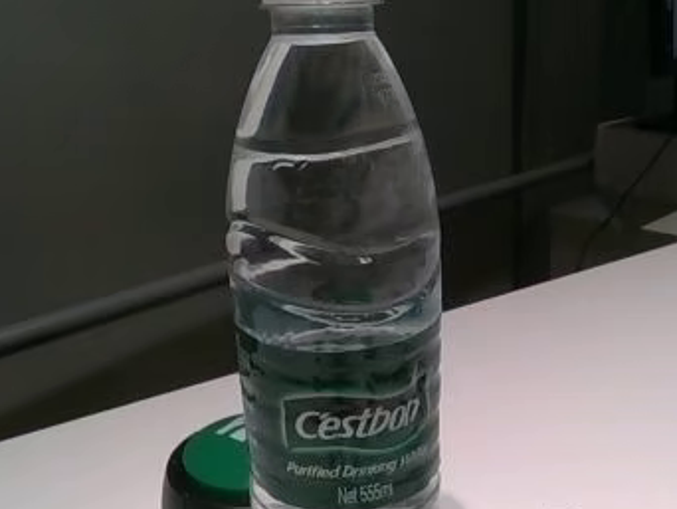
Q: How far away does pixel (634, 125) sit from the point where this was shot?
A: 102.4 centimetres, roughly.
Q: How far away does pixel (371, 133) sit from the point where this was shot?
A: 20.1 centimetres, roughly.
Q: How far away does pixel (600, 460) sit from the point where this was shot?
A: 35.5 centimetres, roughly.
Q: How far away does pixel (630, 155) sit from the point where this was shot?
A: 101.6 centimetres, roughly.
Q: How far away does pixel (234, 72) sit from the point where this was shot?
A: 93.0 centimetres, roughly.
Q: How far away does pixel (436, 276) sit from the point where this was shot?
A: 22.0 centimetres, roughly.
